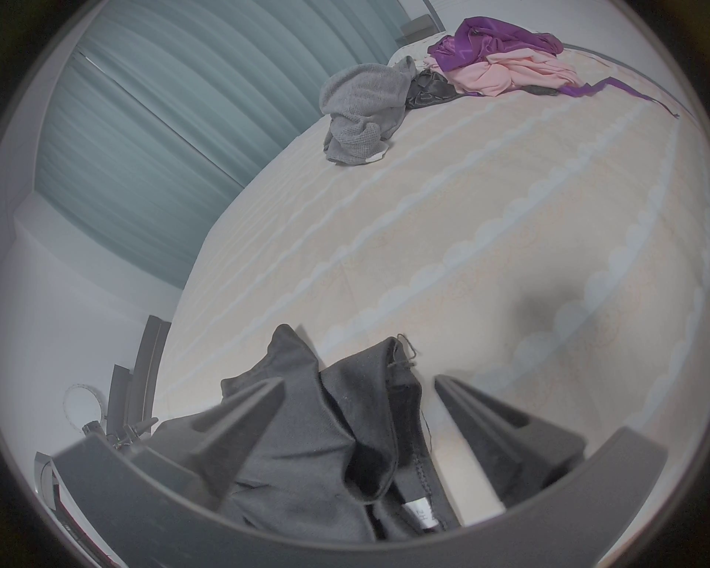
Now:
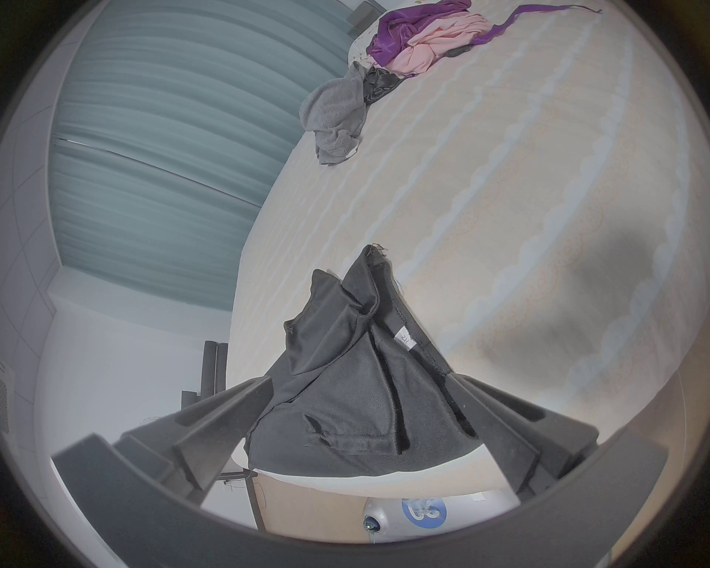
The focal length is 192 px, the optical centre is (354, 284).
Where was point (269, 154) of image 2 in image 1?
[270, 133]
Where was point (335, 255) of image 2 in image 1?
[318, 309]
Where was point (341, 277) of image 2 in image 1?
[322, 358]
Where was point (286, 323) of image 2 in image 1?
[226, 381]
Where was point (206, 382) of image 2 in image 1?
[140, 365]
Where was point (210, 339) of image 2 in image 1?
[155, 314]
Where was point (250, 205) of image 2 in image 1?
[233, 181]
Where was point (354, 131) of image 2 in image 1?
[384, 132]
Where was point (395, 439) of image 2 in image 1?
out of view
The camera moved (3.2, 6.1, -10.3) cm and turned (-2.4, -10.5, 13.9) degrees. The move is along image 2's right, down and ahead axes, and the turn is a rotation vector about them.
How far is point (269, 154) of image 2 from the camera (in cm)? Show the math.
Same point in image 1: (270, 133)
Lens distortion: too large to triangulate
Depth ≈ 122.3 cm
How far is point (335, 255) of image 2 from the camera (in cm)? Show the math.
Same point in image 1: (318, 309)
Lens distortion: small
Without the rotation = (318, 309) rotated by (2.4, 10.5, -13.9) degrees = (359, 304)
Shift in y = 304 − 255 = 49 px
Pixels from centre = 304 − 284 = 20 px
Depth = (focal length × move down − pixels from centre × move ahead) / shift = (192 × 6.1 − 20 × (-10.3)) / 49 = (1171.2 − (-206)) / 49 = 1377.2 / 49 = 28.1 cm
